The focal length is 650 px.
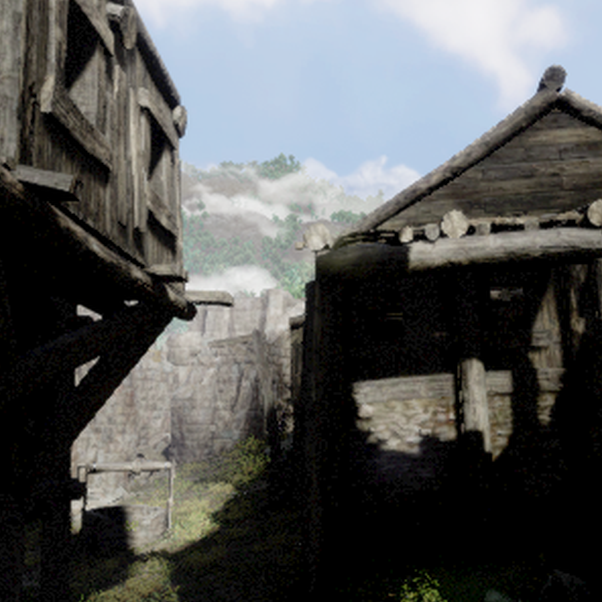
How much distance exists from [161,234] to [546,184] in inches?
301

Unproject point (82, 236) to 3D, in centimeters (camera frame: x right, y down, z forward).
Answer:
(-182, -52, 578)

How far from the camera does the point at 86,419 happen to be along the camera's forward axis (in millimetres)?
9024

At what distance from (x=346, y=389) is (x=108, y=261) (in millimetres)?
6537

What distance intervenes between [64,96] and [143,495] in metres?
19.1

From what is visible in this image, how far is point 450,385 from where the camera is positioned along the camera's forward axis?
1169cm

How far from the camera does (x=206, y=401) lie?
93.5 feet

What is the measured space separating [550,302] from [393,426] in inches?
148

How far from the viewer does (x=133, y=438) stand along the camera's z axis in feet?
80.7

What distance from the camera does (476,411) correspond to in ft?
36.9

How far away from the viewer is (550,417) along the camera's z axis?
1135 centimetres

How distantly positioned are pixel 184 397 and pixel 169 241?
2025 centimetres

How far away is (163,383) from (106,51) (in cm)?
2872

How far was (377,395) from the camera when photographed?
11.9 metres

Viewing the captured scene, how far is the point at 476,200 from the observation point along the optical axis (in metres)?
12.5

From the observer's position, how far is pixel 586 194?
1219cm

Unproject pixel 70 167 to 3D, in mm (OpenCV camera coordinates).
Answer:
(-1941, -1121, 5882)

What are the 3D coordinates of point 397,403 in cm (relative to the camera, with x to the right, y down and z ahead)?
(183, 193, 1186)
